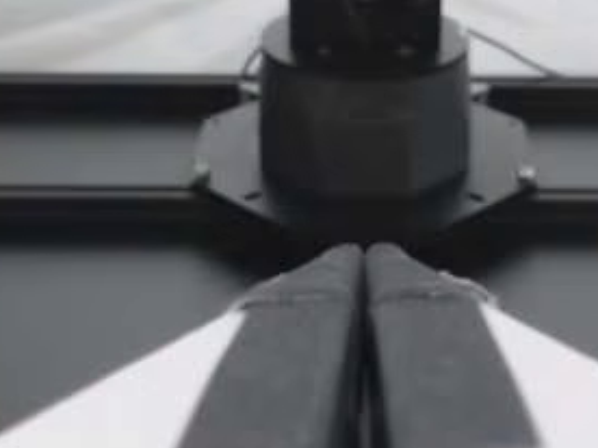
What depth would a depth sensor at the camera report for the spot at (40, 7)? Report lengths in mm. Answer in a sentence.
The estimated depth of the spot at (40, 7) from the camera is 1052 mm.
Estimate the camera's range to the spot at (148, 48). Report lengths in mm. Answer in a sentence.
The camera is separated from the spot at (148, 48) by 1070 mm.
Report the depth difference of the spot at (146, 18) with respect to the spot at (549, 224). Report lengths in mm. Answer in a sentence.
Seen from the camera, the spot at (146, 18) lies further off than the spot at (549, 224) by about 273 mm.
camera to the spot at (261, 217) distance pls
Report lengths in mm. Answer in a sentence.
The distance from the camera to the spot at (261, 217) is 772 mm.
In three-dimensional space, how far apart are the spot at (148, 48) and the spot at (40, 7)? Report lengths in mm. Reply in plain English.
Straight-line distance, the spot at (148, 48) to the spot at (40, 7): 85 mm.
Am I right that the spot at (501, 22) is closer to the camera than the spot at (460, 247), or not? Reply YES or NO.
NO
